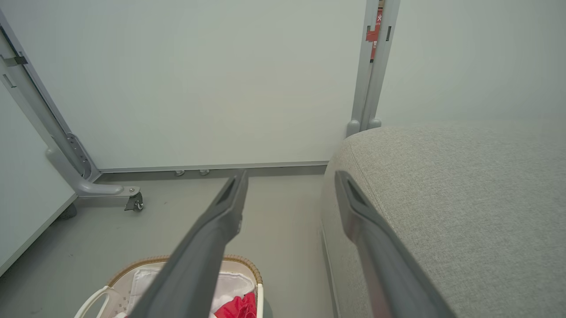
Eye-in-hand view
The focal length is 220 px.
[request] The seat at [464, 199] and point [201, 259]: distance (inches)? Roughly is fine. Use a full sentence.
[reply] The distance separating the seat at [464, 199] and point [201, 259] is roughly 12in.
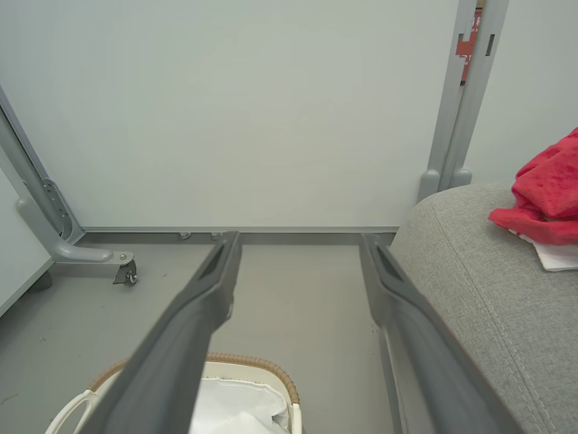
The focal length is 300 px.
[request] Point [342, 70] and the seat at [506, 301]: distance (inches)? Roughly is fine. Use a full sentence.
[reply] The distance separating point [342, 70] and the seat at [506, 301] is roughly 20in.
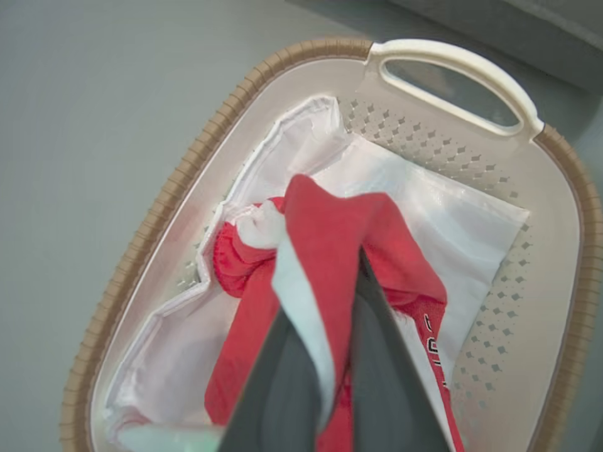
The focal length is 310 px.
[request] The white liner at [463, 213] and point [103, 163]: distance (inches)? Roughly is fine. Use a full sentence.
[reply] The distance separating the white liner at [463, 213] and point [103, 163] is roughly 15in.
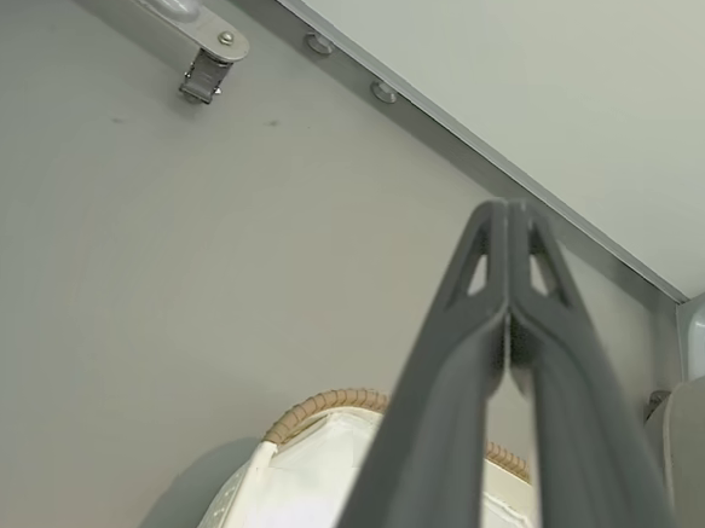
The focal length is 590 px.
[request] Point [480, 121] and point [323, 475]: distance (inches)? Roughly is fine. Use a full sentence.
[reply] The distance separating point [480, 121] and point [323, 475] is roughly 19in.
